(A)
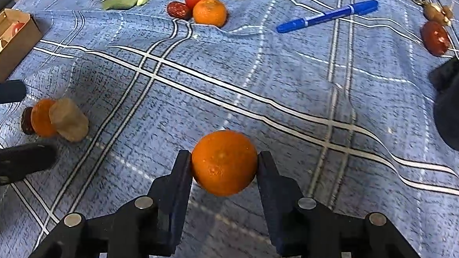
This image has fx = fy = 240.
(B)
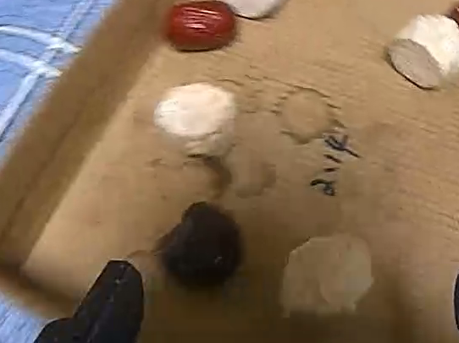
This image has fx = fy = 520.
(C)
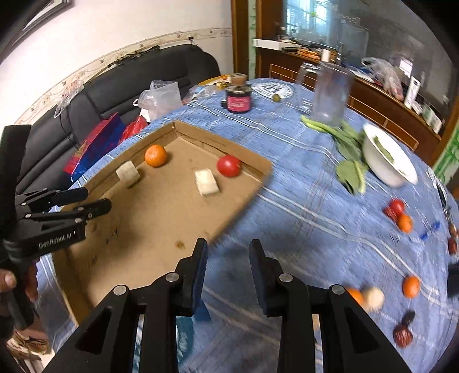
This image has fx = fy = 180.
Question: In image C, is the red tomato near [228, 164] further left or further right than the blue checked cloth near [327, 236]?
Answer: Left

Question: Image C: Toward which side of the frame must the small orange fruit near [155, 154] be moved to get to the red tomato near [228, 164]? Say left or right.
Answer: Right

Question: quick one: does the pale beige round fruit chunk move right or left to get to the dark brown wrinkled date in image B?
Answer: Left

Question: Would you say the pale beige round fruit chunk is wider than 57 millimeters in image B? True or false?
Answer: False

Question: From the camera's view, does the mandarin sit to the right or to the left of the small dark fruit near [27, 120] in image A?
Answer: Right

